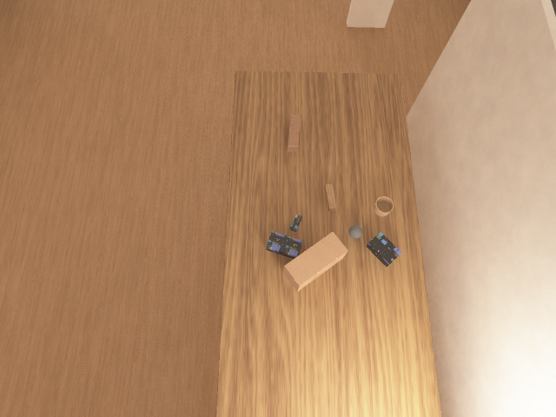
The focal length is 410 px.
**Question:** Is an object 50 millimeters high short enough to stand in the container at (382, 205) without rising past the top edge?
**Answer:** No.

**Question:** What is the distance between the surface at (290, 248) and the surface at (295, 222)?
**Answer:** 88 millimeters.

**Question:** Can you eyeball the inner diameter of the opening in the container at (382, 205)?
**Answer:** 49 millimeters.

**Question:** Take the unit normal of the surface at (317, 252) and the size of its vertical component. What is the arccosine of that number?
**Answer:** 0 degrees.

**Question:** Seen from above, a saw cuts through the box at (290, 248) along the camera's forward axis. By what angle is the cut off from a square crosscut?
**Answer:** 18 degrees.

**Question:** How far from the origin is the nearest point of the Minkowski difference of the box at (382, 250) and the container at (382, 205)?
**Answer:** 59 millimeters.

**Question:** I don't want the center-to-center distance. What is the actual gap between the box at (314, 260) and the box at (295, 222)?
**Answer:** 76 millimeters.

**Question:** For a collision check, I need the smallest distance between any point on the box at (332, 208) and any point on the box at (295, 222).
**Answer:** 81 millimeters.

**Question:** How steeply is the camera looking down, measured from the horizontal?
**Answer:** 69 degrees.

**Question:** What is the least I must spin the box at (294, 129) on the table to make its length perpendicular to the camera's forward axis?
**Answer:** 84 degrees.

